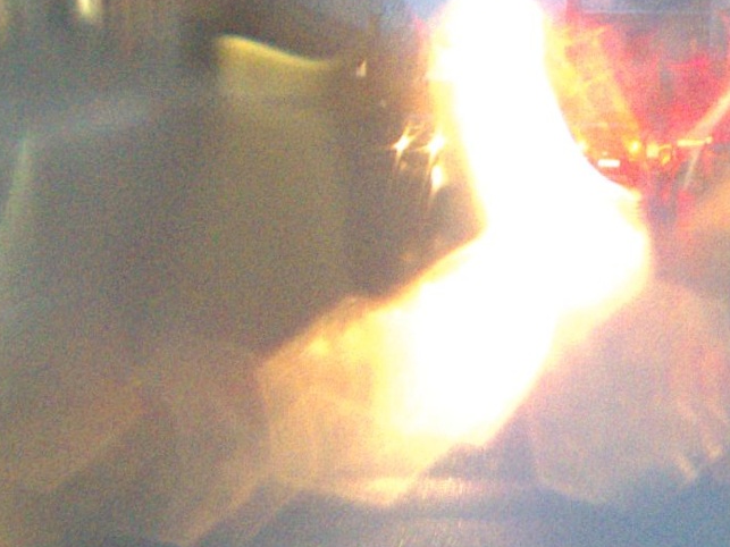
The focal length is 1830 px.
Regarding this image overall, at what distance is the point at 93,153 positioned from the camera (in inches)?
1154

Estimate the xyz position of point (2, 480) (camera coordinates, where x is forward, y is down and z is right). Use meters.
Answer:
(8.07, 0.81, -1.50)

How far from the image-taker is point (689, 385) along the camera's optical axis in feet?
35.3

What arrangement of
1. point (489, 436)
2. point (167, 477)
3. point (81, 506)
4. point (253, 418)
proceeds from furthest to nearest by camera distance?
1. point (253, 418)
2. point (489, 436)
3. point (167, 477)
4. point (81, 506)

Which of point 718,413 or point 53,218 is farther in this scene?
point 53,218

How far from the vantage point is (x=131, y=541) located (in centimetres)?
703

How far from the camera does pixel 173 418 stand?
390 inches

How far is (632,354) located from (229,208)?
52.2 feet

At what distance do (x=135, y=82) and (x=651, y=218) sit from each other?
1866cm

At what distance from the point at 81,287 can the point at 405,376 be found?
272 inches

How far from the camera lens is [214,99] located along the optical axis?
36805 millimetres

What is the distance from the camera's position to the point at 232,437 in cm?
909

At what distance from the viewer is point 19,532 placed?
24.0 feet

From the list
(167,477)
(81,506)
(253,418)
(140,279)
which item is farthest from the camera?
(140,279)

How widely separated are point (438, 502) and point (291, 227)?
20.3 meters

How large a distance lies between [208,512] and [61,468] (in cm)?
142

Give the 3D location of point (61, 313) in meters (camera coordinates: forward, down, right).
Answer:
(17.10, 0.33, -2.69)

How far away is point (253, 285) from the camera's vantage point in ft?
90.6

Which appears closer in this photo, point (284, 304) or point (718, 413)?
point (718, 413)

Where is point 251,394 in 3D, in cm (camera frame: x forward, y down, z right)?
(1055, 64, -62)

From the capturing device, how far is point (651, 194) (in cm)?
4553

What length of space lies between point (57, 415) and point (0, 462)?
4.19ft
